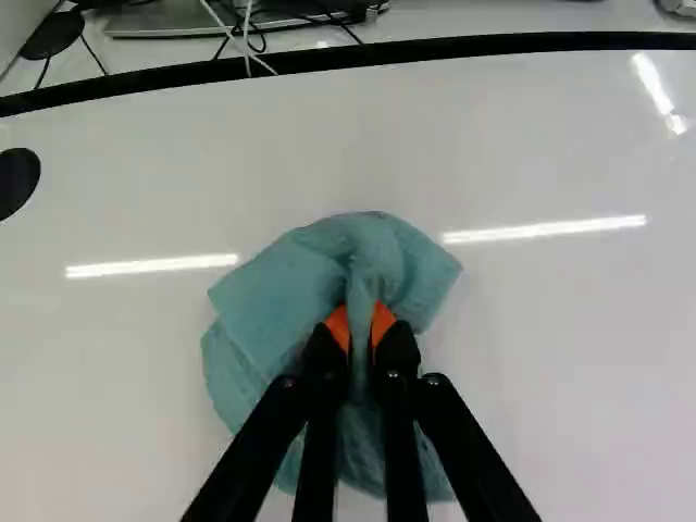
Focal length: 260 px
The green towel located at x=359, y=262 is how far from the camera? Use cm. A rough figure will do.

16 cm

what is distance between point x=59, y=266 and point x=187, y=274
Use cm. A rough figure will do.

12 cm

Work out how far point x=308, y=151 is from the camera's viewpoint. Use cm. A rough figure will do.

25 cm

Estimate how far from the lens point x=249, y=30 is. Use cm. A rough figure will do.

28 cm

Which is the far one, point x=586, y=486 or point x=86, y=358?

point x=86, y=358

Is the separation between point x=59, y=266 and the camera under 50 cm? Yes or no?

yes

From where this photo was taken, how far away is point x=533, y=286? Use cm. A rough figure will do.

21 cm

Compute the depth of point x=187, y=274 in camera coordinates. Use cm. A rough figure will do.

22 cm

